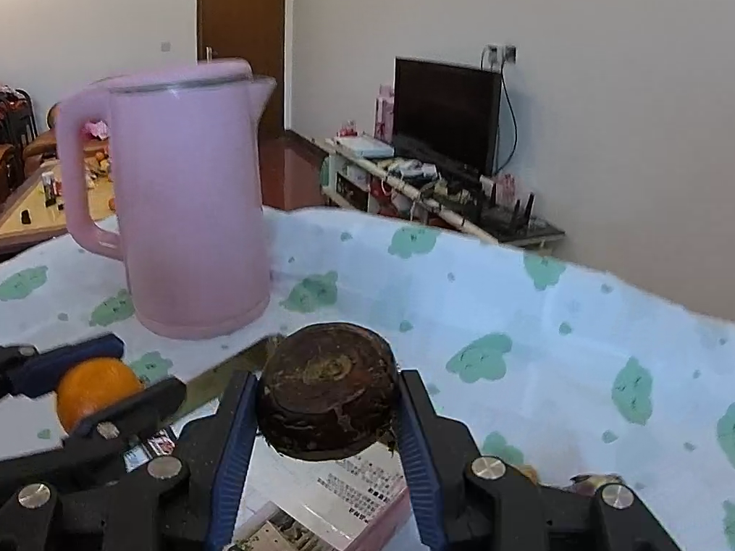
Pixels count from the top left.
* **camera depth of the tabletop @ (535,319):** 37 centimeters
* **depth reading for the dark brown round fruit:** 10 centimeters
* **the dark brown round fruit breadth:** 3 centimeters
